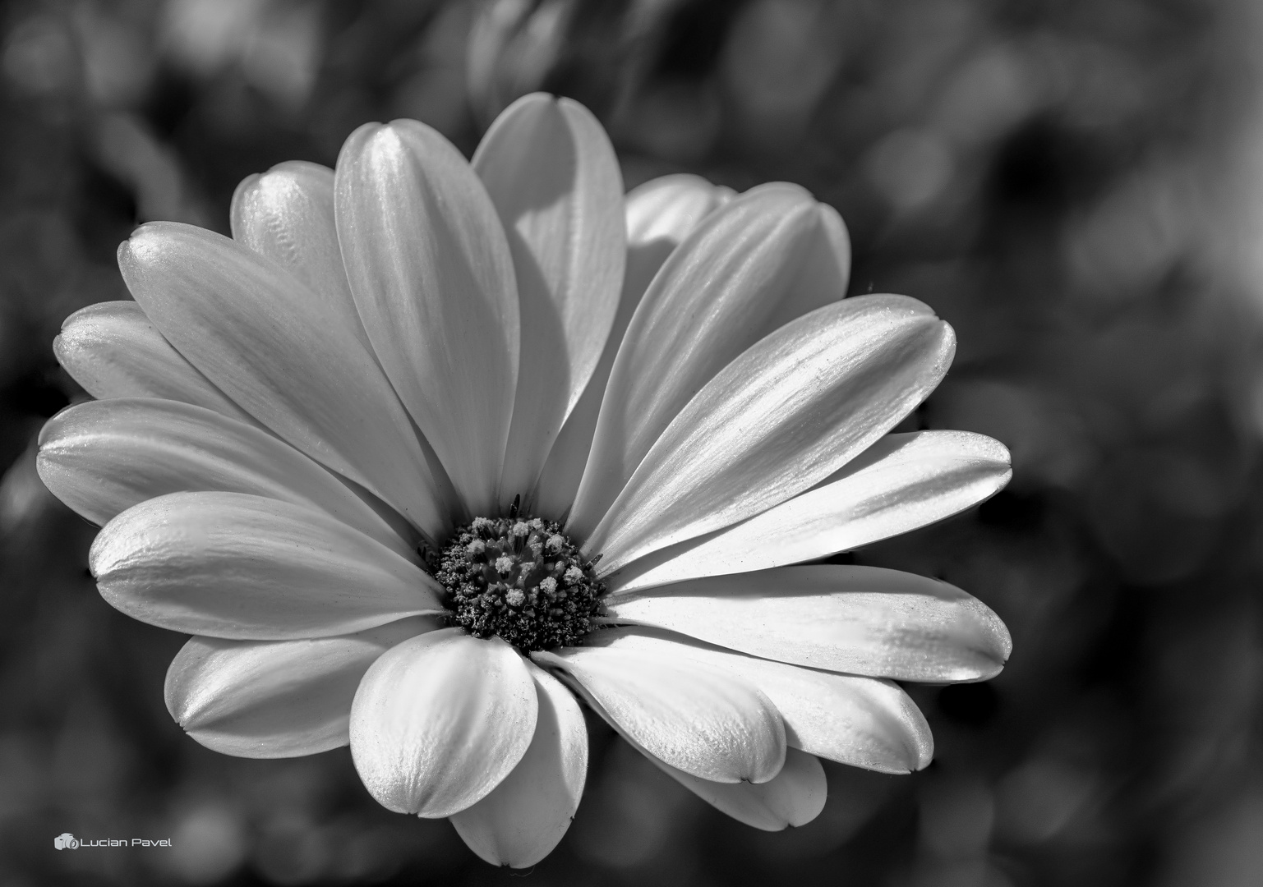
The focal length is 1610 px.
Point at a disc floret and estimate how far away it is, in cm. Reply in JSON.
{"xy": [519, 581], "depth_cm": 10.6}
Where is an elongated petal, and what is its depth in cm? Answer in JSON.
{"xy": [553, 260], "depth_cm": 10.2}
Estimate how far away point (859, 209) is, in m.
0.136
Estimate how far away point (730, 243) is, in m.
0.100
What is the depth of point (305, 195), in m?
0.097
